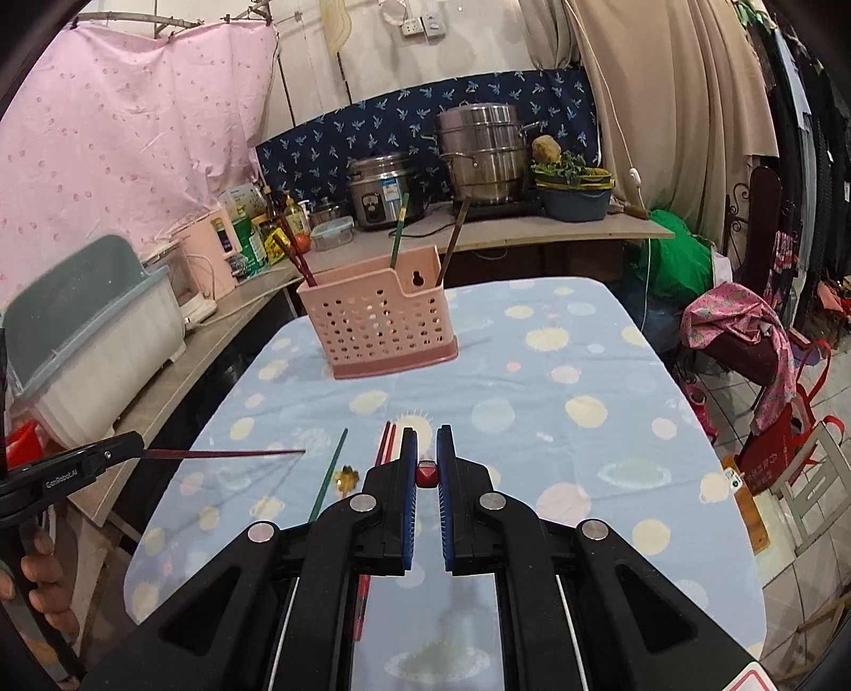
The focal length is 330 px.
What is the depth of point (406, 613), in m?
0.199
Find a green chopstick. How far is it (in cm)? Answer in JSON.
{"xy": [329, 473], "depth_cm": 33.2}
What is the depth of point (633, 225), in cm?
74.8
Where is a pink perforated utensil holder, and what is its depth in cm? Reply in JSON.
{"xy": [378, 325], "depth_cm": 42.5}
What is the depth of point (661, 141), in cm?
80.7
